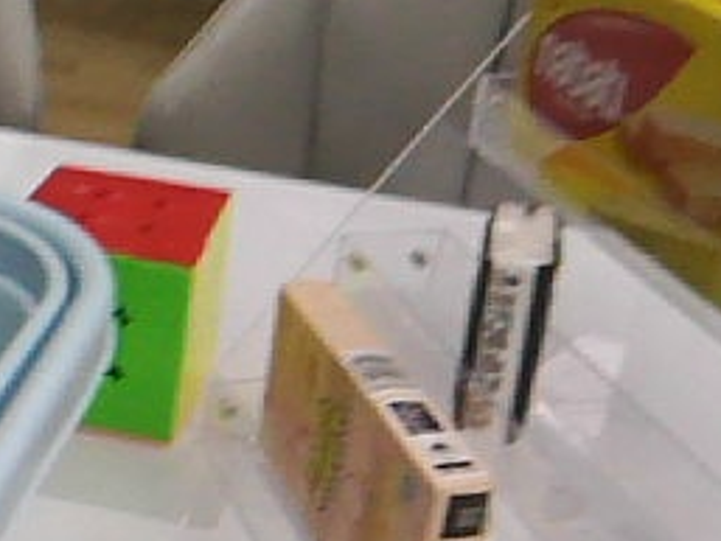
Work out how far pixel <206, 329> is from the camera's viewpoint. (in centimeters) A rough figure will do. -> 64 centimeters
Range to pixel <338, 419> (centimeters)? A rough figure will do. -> 54 centimeters
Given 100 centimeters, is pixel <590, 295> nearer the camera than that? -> yes
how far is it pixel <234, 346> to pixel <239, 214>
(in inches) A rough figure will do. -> 7 inches
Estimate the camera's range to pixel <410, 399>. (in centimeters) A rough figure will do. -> 52 centimeters
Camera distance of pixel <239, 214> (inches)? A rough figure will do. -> 34 inches
